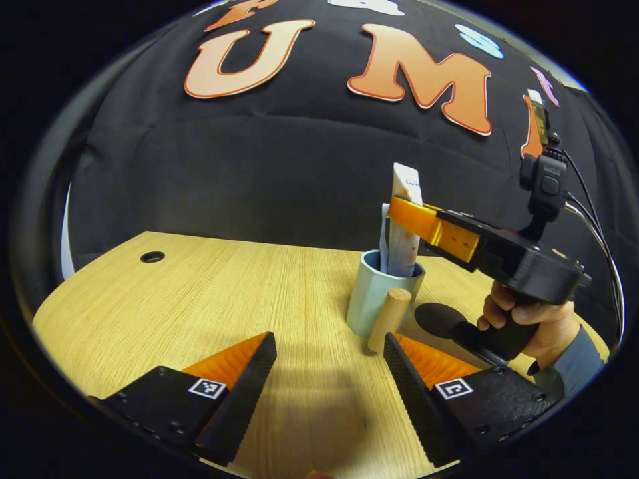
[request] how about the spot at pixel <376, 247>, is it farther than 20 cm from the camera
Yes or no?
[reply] yes
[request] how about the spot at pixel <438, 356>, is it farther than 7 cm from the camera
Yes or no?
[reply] yes
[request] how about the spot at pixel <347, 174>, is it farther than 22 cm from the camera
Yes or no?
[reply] yes
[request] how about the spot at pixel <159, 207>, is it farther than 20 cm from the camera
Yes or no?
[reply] yes
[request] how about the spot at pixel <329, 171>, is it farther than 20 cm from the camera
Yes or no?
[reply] yes
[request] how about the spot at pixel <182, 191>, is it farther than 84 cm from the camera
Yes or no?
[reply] no
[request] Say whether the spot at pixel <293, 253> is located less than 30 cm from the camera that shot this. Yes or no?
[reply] no
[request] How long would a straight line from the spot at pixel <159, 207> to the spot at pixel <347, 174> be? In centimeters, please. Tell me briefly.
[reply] Roughly 47.3 cm in a straight line.
